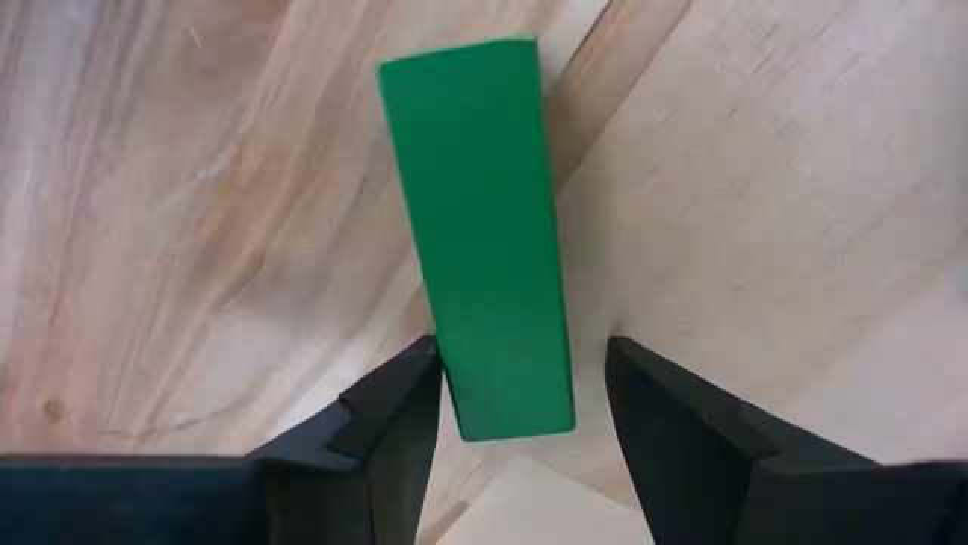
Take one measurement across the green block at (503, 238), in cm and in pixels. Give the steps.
Real span ≈ 2.4 cm
Endpoints: (417, 248), (554, 233)
Apparent span = √((554 - 417)² + (248 - 233)²) = 138 px
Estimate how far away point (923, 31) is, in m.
0.082
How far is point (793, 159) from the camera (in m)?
0.093
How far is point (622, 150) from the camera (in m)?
0.092
